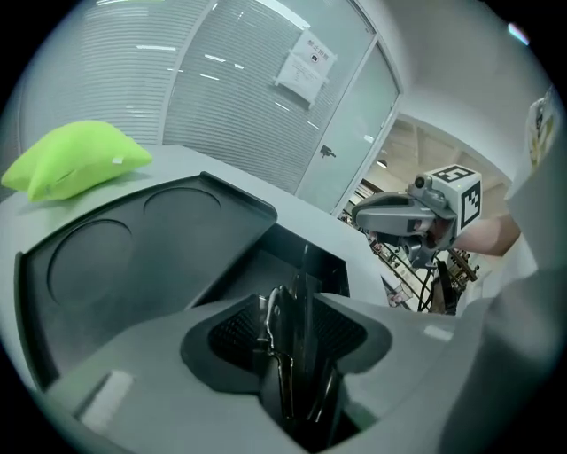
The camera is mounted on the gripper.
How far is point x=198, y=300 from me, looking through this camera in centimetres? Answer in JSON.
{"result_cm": 6.5}
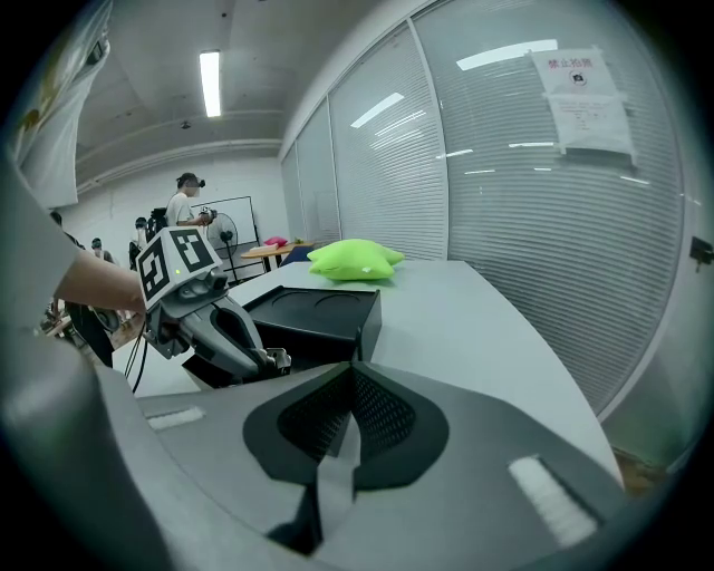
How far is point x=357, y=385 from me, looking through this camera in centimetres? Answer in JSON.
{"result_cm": 8.7}
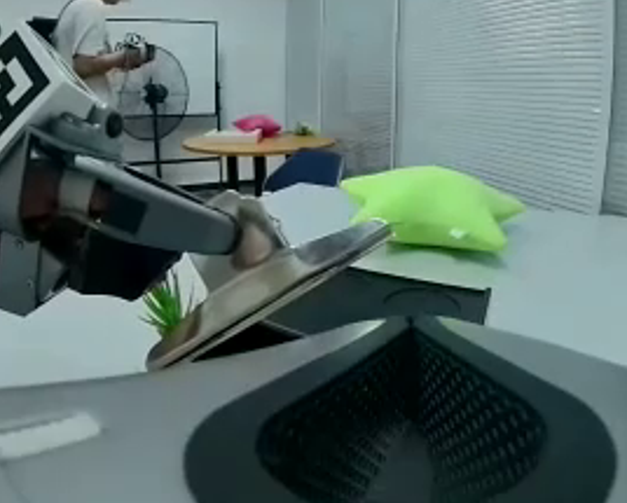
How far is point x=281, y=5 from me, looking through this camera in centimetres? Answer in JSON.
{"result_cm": 309.6}
